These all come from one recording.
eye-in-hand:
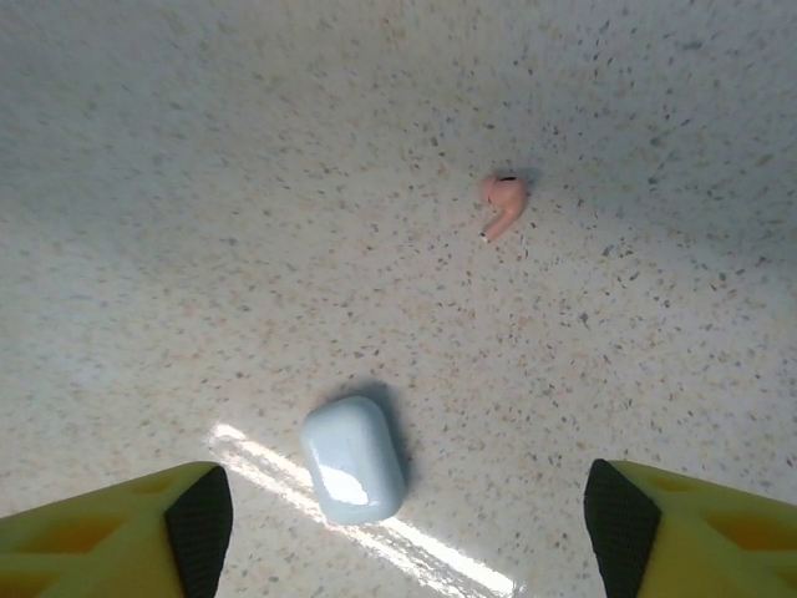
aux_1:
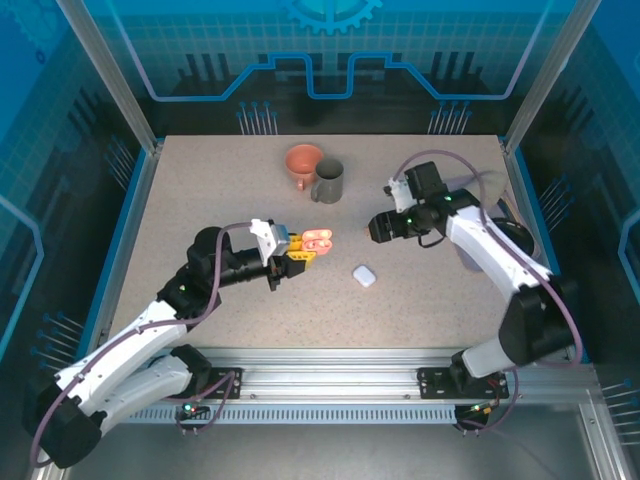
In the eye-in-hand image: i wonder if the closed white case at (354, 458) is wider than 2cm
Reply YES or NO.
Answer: YES
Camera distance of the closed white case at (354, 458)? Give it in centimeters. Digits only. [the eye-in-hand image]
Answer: 22.8
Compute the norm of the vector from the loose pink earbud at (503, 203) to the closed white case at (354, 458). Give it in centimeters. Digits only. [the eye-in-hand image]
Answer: 13.6
